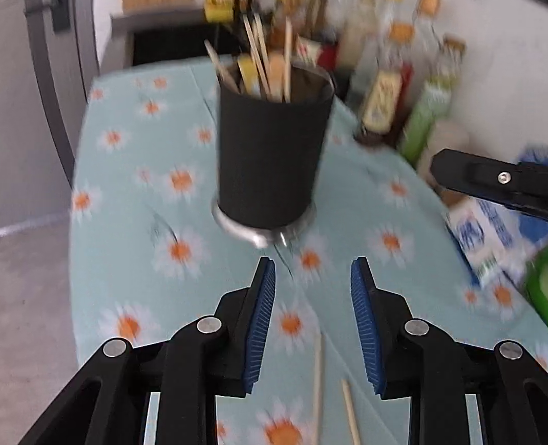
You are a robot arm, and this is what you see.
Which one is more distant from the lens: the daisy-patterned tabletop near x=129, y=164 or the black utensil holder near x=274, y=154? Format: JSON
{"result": "daisy-patterned tabletop"}
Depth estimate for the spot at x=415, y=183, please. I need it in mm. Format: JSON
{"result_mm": 421}
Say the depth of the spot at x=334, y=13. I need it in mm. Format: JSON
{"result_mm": 484}
